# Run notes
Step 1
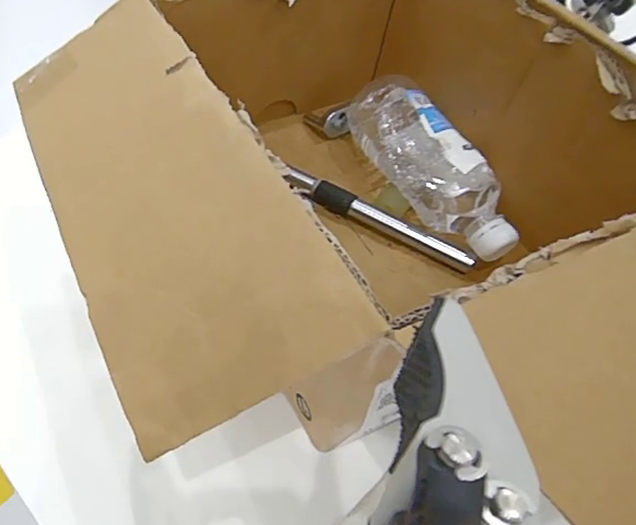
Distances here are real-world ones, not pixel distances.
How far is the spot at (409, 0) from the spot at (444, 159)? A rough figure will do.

Around 144 mm

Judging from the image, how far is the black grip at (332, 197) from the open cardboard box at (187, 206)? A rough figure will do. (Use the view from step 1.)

Around 211 mm

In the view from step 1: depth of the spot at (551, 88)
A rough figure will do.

Around 404 mm

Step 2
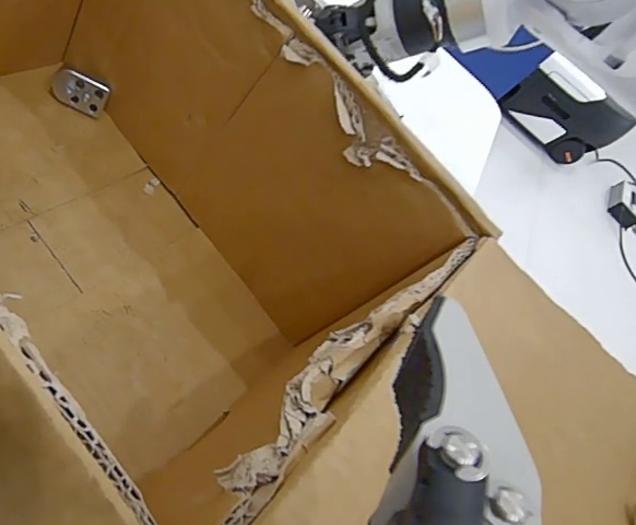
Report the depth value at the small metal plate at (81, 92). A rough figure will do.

Around 372 mm

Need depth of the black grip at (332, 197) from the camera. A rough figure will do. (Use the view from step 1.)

Around 457 mm

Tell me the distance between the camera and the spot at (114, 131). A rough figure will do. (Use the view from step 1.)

Around 291 mm

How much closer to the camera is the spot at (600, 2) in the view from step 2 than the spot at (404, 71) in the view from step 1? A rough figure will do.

123 mm

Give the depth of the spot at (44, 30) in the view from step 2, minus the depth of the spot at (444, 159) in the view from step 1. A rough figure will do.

-104 mm

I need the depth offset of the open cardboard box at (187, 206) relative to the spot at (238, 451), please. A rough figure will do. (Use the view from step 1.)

Around -70 mm

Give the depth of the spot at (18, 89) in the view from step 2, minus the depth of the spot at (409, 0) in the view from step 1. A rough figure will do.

-129 mm

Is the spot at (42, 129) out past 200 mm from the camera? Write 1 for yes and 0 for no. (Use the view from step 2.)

1

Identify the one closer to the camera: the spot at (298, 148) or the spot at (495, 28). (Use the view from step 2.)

The spot at (298, 148)

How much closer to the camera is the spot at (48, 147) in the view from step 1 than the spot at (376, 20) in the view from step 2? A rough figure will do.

153 mm

